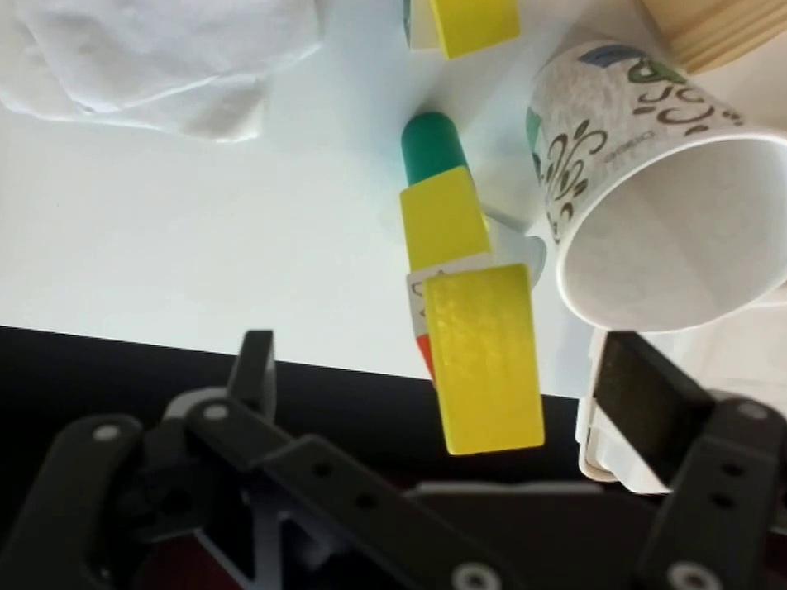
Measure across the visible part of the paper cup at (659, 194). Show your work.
Physical span ≈ 8.8 cm
Edges: (588, 323), (713, 97)
Apparent span = √((713 − 588)² + (323 − 97)²) = 258 px
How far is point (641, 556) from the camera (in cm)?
7.4
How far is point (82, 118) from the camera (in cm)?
29.7
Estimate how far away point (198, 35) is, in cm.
27.1
